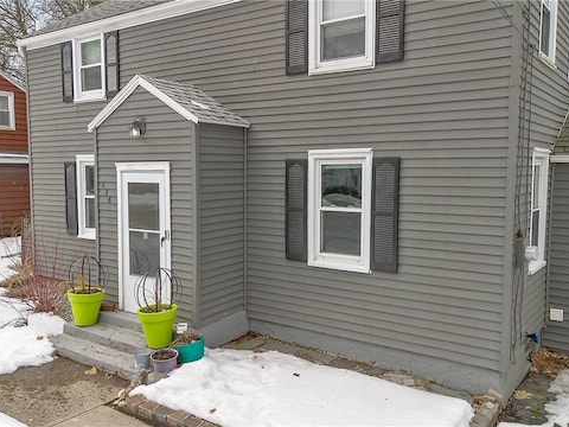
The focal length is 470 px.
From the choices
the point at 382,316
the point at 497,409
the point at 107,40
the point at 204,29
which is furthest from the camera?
the point at 107,40

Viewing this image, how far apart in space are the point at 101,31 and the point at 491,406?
8.28 m

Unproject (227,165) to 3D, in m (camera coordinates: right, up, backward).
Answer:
(-0.78, 0.65, -6.38)

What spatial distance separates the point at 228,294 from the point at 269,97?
2.77m

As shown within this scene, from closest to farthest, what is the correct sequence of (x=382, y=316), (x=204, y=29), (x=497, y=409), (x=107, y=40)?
(x=497, y=409) < (x=382, y=316) < (x=204, y=29) < (x=107, y=40)

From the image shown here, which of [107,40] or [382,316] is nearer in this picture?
[382,316]

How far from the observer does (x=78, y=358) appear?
5949 mm

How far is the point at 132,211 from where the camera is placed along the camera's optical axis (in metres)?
6.63

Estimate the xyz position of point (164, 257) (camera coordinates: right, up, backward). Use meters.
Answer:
(-1.61, -0.59, -6.27)

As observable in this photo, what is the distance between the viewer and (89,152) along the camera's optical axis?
28.8ft

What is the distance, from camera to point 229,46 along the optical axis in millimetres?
6775

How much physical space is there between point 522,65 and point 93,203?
24.1 feet

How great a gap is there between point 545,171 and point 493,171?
183cm

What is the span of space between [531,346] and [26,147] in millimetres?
17109

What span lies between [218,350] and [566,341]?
4.70 metres

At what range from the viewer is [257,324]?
670cm

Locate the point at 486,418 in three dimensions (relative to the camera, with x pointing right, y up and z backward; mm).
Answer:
(1944, -1967, -4535)

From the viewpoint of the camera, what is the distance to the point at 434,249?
5.28 meters

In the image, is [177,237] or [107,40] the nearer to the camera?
[177,237]

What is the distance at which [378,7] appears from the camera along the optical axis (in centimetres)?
549

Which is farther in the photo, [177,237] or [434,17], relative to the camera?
[177,237]

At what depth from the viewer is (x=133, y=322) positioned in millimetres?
6340

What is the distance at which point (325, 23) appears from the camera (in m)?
5.98
